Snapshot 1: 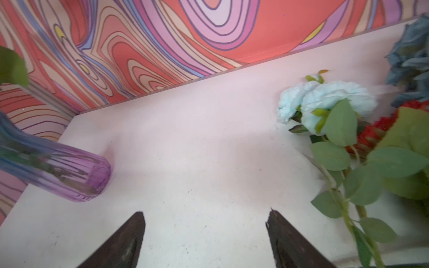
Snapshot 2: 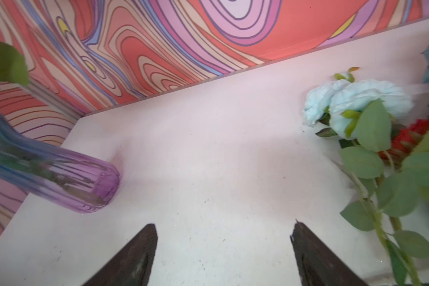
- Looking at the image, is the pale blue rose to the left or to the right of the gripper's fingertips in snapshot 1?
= right
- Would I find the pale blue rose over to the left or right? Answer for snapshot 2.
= right
